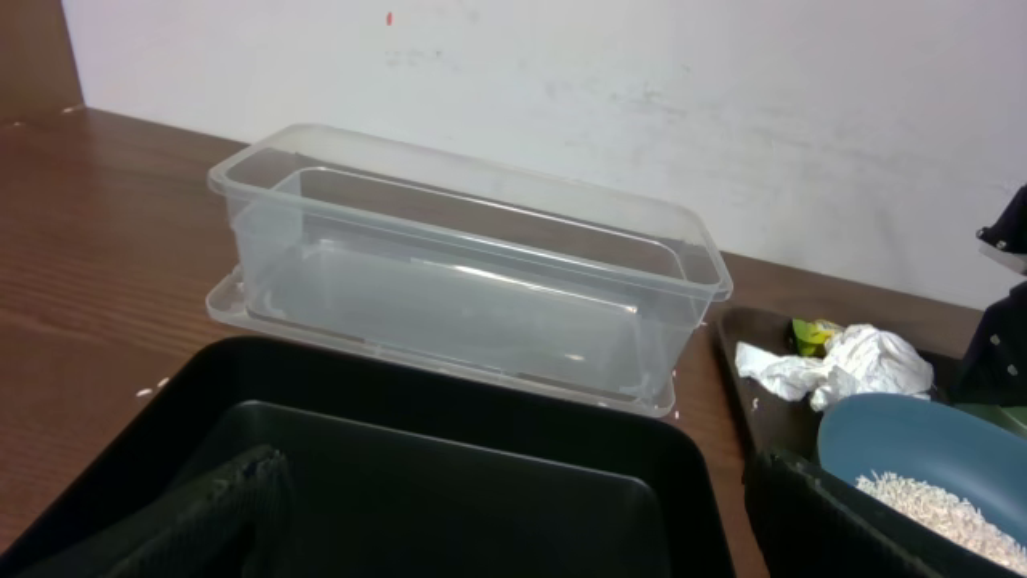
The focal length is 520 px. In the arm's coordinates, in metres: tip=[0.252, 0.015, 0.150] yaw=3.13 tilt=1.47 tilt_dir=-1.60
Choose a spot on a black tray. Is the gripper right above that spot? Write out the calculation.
Black tray: at (466, 479)
Spot straight below the gripper: below the picture
Offset right in the picture: about 0.007 m
Offset up in the picture: about 0.121 m
Picture right, in the arm's axes = (cos(yaw), sin(yaw)) = (cos(3.13), sin(3.13)) = (-1.000, 0.012)
Picture up, in the arm's axes = (-sin(yaw), cos(yaw)) = (-0.012, -1.000)
Move = offset right * picture right + offset up * picture up = 0.007 * (-1.000, 0.012) + 0.121 * (-0.012, -1.000) = (-0.008, -0.121) m
Goal = tip + move = (0.252, 0.015) + (-0.008, -0.121) = (0.244, -0.106) m
Length of the move = sqrt((-0.008)^2 + (-0.121)^2) = 0.121 m
Lined up (within 0.02 m)? 0.121 >= 0.02, so no
